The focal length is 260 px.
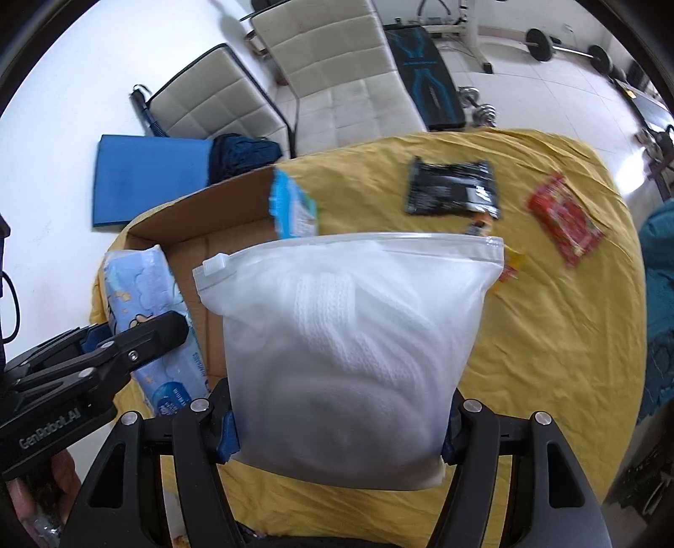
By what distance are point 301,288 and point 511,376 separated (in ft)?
0.898

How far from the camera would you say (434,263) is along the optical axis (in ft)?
0.272

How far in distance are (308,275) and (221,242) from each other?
0.339m

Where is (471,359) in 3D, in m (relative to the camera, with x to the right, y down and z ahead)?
(0.151, 0.084, 0.251)

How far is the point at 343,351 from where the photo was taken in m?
0.075

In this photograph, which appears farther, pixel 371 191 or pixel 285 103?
pixel 285 103

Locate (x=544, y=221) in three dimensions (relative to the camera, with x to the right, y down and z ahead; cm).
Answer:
(25.7, -7.8, 23.5)

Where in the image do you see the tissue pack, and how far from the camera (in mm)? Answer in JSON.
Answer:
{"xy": [148, 295], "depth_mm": 121}

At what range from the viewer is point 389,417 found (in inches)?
2.79

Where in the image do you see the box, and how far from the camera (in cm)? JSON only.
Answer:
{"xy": [202, 240], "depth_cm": 38.8}

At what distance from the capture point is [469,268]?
80 millimetres

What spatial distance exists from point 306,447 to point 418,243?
0.081m

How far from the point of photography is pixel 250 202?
0.306m

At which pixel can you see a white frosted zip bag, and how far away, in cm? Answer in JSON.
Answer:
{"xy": [350, 337], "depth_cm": 7.6}

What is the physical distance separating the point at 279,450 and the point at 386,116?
82.0cm

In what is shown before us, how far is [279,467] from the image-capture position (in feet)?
0.258

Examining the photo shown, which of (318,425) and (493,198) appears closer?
(318,425)

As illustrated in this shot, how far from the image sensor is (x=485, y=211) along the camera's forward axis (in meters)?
0.265

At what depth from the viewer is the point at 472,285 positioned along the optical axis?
0.254ft

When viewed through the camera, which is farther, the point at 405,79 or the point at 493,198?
the point at 405,79
